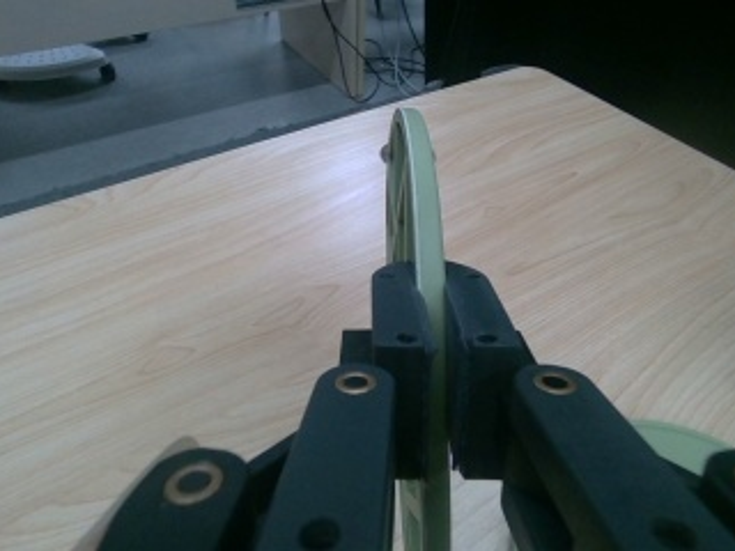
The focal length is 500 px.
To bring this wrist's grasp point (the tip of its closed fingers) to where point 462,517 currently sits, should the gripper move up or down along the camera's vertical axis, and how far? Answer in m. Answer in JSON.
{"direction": "down", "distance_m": 0.108}

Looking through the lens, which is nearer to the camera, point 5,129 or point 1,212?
point 1,212

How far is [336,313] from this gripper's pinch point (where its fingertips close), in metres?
0.21

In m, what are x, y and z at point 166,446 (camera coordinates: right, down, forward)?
(-0.103, 0.087, 0.255)

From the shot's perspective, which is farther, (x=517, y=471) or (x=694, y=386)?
(x=694, y=386)

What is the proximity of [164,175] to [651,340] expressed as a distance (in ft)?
1.26

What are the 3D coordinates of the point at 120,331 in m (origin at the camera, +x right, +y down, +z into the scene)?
(-0.149, 0.034, 0.303)

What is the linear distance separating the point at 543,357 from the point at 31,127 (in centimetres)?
167.8

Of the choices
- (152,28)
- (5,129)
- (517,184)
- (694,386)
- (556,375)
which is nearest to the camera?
(556,375)

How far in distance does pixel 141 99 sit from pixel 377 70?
0.80m

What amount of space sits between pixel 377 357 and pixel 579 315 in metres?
0.28

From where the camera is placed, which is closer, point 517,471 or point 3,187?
point 517,471

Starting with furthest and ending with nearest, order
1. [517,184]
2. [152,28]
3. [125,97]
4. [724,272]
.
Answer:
[125,97] > [152,28] > [517,184] > [724,272]

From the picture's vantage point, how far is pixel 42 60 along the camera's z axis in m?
1.57

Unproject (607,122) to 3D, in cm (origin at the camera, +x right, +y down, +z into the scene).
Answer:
(24.4, -15.5, 50.0)

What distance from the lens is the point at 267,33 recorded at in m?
2.03

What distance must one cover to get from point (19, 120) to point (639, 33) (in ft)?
5.45

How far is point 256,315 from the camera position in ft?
1.04

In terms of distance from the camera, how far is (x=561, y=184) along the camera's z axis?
424 mm

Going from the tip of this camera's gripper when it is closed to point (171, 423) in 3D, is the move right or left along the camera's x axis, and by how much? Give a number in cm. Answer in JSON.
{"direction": "left", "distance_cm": 11.5}

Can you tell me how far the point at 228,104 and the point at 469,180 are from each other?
4.560 ft

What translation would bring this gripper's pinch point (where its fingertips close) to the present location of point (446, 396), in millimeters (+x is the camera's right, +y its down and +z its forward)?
(3, 14, -25)

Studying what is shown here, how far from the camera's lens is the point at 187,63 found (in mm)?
1811

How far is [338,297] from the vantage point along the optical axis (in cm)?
32.8

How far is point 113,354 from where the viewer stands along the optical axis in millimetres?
292

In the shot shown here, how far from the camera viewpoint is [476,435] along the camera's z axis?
81 millimetres

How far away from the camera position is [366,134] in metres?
0.47
